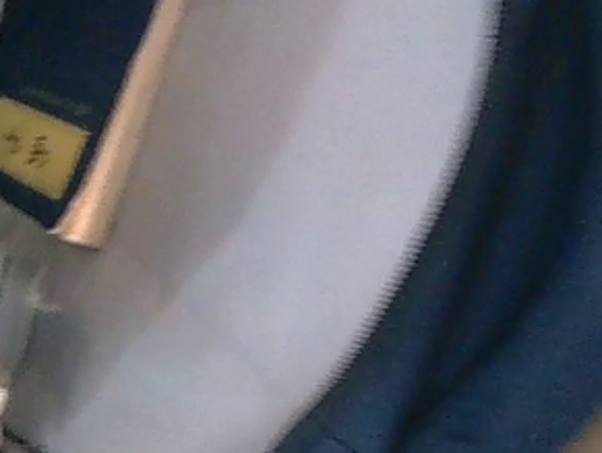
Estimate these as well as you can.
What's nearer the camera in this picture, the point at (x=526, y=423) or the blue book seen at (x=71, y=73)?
the point at (x=526, y=423)
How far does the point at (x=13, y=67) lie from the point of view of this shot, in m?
0.360 meters
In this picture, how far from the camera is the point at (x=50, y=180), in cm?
32.6 centimeters
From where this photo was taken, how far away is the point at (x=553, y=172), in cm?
18.0 centimeters
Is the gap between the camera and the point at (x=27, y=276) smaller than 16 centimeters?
no
